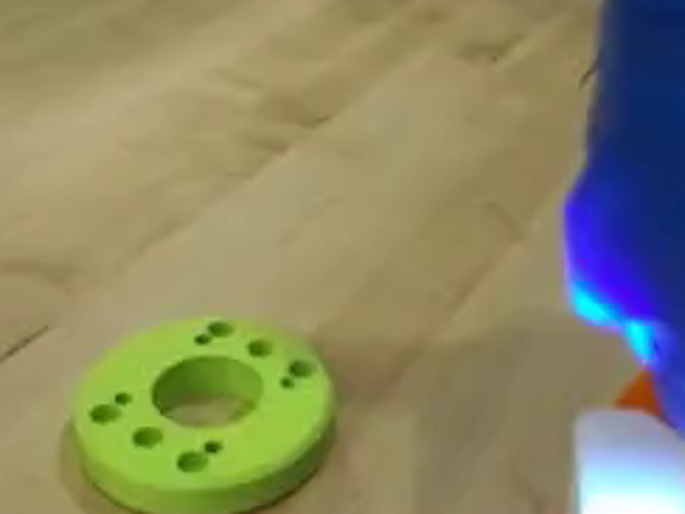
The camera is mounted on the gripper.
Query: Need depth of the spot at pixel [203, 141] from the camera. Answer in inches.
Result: 22.1 in
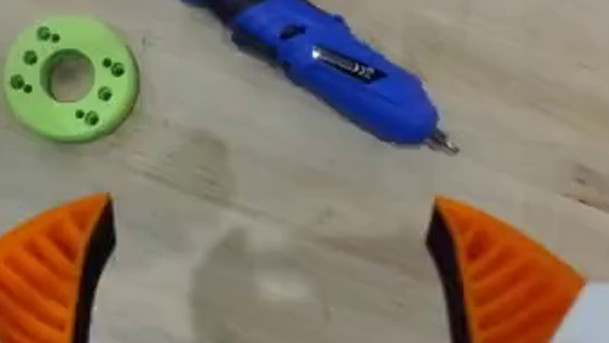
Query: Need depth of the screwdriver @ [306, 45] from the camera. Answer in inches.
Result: 17.1 in
